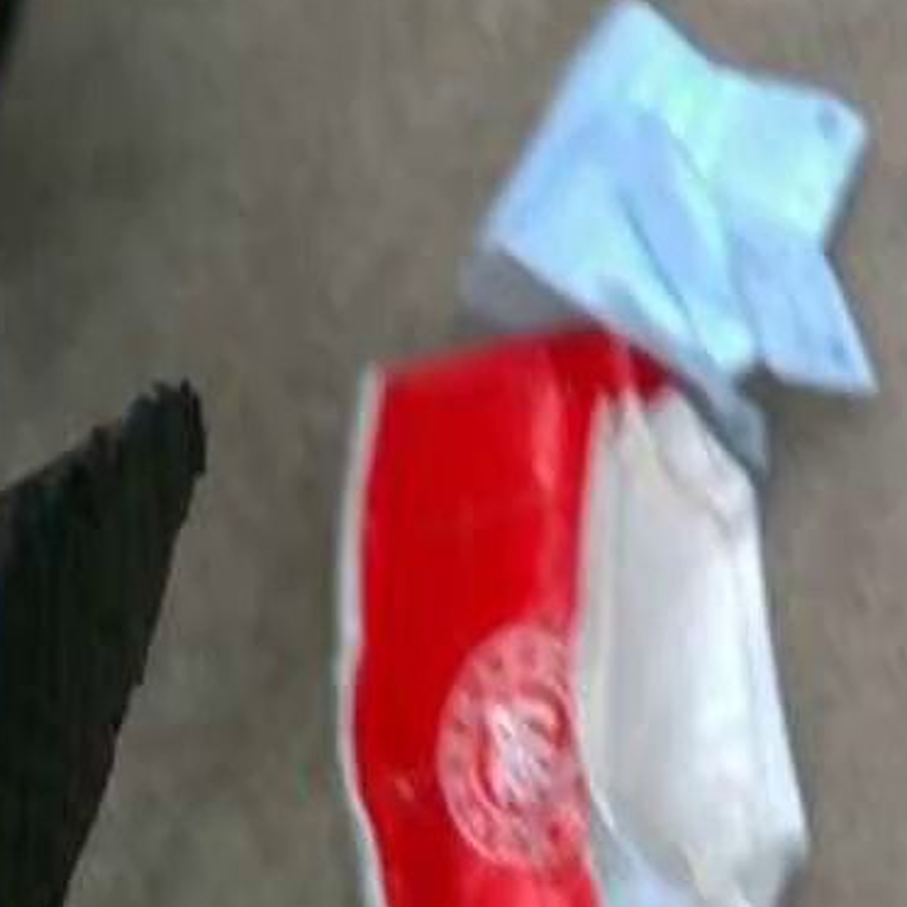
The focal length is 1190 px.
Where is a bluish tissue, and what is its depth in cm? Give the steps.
Location: (691, 198)
Edge pixels: (530, 136), (855, 319)
Span in pixels = sqrt((855 - 530)^2 + (319 - 136)^2) = 373 px
Actual span ≈ 9.5 cm
Distance from the camera = focal length * actual span / span in pixels = 1190 * 9.5 / 373 = 30.3 cm
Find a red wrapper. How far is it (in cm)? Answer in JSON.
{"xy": [544, 774], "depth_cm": 25.6}
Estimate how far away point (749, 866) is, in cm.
24.1
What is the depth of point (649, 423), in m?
0.26
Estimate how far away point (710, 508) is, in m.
0.27
